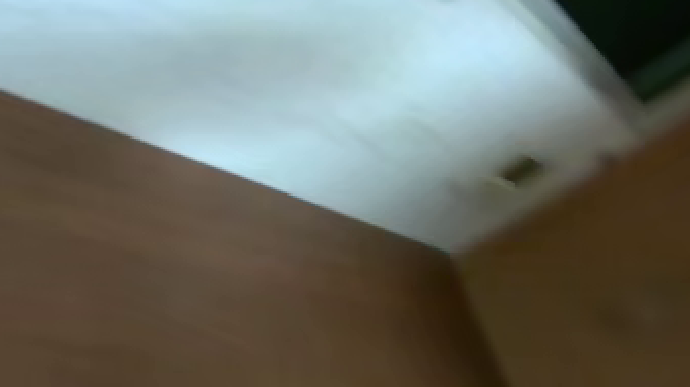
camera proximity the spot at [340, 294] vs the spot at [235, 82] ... The spot at [235, 82].
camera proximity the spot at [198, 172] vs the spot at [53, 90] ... The spot at [53, 90].
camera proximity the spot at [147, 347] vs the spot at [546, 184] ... The spot at [147, 347].
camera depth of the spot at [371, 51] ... 735 millimetres.
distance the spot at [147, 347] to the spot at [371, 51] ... 391 millimetres.
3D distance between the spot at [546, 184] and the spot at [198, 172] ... 618 millimetres.
